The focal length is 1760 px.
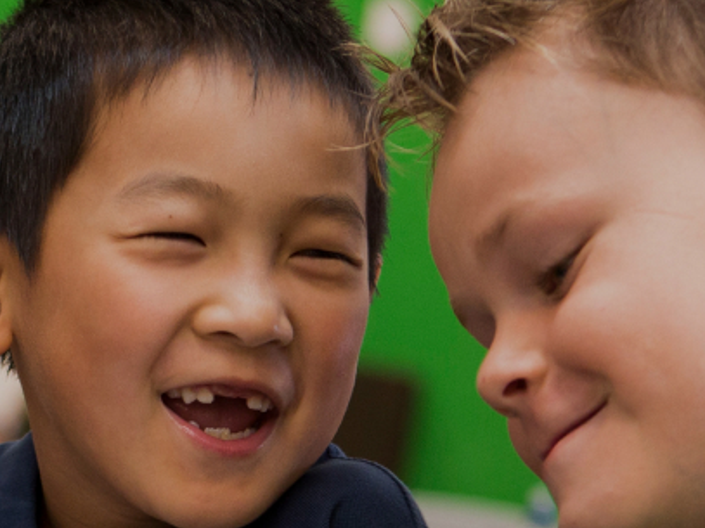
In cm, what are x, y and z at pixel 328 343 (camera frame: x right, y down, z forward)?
(-1, 3, 71)

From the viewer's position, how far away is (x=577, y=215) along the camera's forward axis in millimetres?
578

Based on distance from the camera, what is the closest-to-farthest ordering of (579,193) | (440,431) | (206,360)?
1. (579,193)
2. (206,360)
3. (440,431)

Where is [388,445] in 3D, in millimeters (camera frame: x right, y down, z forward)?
(95, 502, 4899)

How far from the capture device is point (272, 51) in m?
0.75

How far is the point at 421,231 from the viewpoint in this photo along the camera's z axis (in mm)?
4748

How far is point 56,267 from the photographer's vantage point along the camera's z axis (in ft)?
2.42

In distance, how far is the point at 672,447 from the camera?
22.5 inches

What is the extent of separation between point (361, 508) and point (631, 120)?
9.2 inches

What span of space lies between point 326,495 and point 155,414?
0.08m

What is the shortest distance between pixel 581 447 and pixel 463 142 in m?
0.12

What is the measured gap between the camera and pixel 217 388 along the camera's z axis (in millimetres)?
706

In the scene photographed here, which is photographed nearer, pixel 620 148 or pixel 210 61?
pixel 620 148

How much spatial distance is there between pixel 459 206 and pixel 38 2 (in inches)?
12.1

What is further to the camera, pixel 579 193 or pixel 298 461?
pixel 298 461

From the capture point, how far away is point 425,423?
16.7 feet

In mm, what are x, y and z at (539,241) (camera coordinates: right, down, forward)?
(60, -7, 587)

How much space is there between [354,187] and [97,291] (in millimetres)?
114

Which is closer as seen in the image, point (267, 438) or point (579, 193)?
point (579, 193)

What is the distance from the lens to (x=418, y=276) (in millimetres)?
5011

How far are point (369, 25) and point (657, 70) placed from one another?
162 inches

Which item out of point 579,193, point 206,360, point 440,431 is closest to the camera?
point 579,193

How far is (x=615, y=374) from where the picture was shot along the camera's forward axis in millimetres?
566
